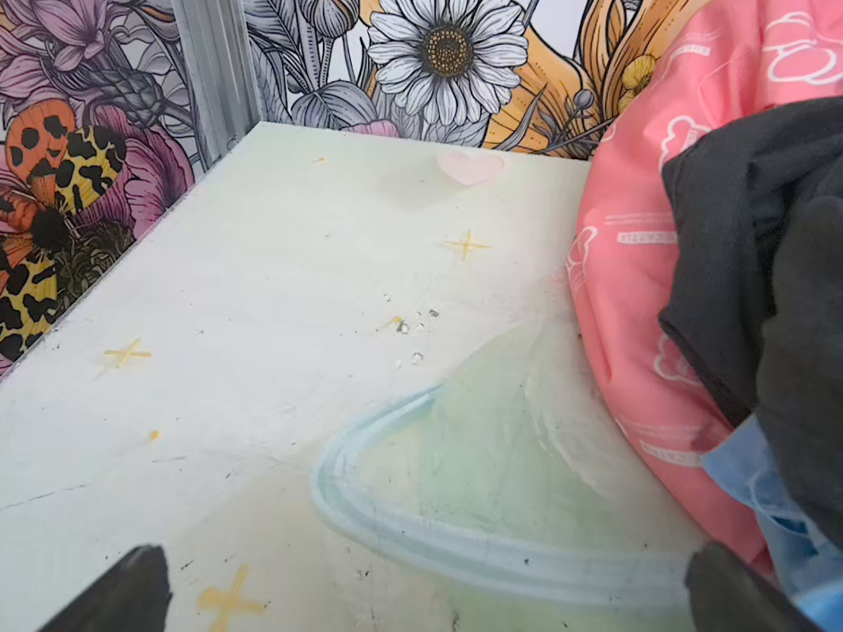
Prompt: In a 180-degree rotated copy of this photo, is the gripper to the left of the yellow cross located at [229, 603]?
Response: Yes.

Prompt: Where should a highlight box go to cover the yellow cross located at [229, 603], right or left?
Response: Left.

